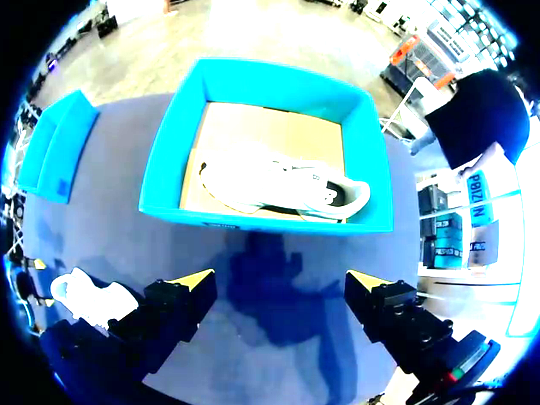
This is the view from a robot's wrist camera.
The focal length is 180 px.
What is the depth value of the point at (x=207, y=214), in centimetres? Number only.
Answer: 19.9
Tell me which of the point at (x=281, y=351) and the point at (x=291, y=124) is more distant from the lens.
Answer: point at (x=291, y=124)
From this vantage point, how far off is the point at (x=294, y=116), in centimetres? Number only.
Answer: 40.9
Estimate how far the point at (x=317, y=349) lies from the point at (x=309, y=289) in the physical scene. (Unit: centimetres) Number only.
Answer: 16.7
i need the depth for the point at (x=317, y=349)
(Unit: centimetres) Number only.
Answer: 30.6
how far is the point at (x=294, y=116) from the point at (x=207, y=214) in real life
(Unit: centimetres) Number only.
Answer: 33.7
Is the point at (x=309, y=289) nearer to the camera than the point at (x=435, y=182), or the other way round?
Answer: point at (x=309, y=289)
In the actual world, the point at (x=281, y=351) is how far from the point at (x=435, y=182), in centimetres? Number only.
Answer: 159.4
